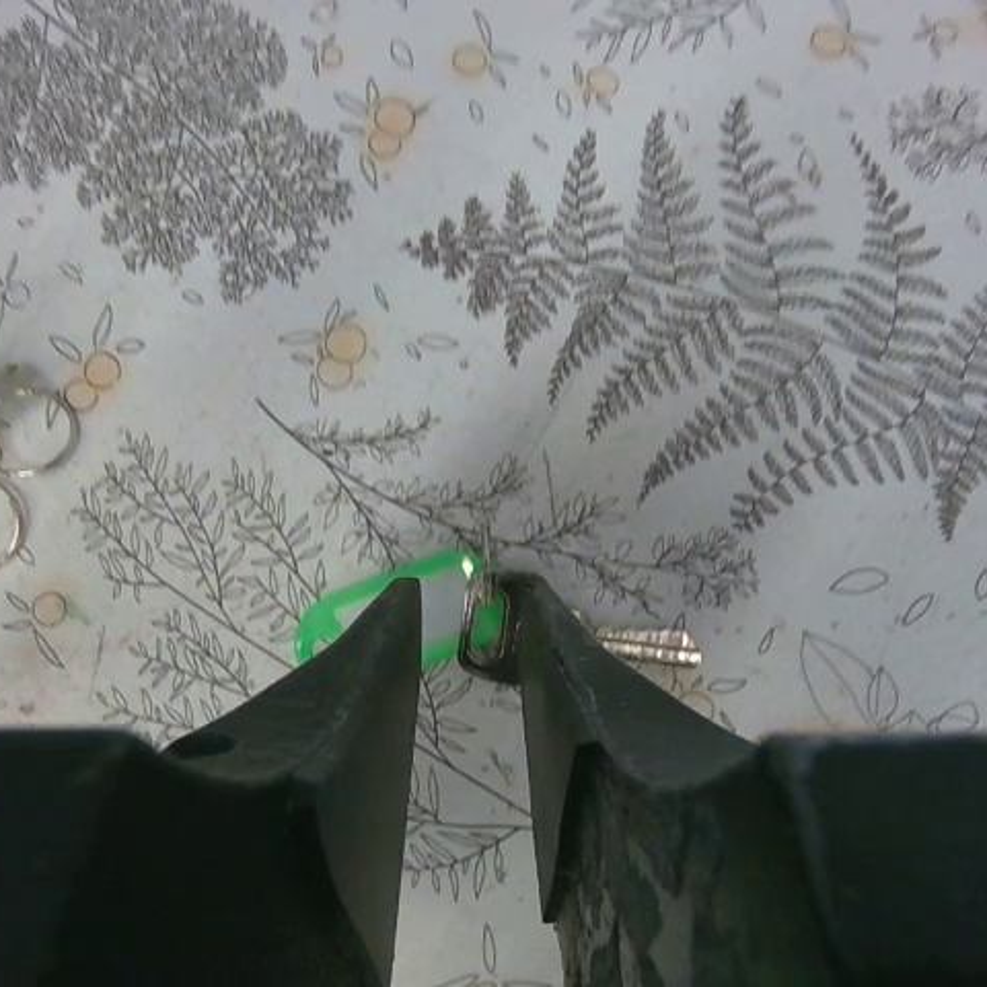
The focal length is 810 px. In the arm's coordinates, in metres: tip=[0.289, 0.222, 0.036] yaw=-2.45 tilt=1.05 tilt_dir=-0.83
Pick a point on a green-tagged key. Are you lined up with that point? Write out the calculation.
Green-tagged key: pixel (445, 574)
Going straight down, the gripper lands at: (481, 610)
Offset right in the image ≈ -0.008 m
Offset up in the image ≈ 0.008 m
Image right, in the arm's axes = (cos(yaw), sin(yaw)) = (cos(-2.45), sin(-2.45)) = (-0.770, -0.638)
Image up, in the arm's axes = (-sin(yaw), cos(yaw)) = (0.638, -0.770)
Move = offset right × image right + offset up × image up = -0.008 × (-0.770, -0.638) + 0.008 × (0.638, -0.770) = (0.011, -0.001) m
Target = tip + move = (0.289, 0.222) + (0.011, -0.001) = (0.300, 0.221) m
Distance to move = √(0.011² + (-0.001)²) = 0.011 m
Lined up (within 0.02 m)? 0.011 < 0.02, so yes
